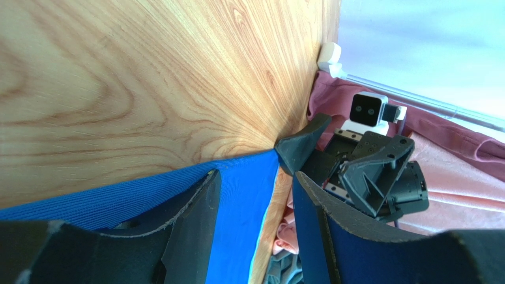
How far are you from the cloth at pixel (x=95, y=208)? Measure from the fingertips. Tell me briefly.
8.7cm.
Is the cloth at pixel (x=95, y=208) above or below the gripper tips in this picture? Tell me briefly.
The cloth at pixel (x=95, y=208) appears below the gripper tips in the picture.
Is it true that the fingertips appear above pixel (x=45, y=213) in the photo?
Yes.
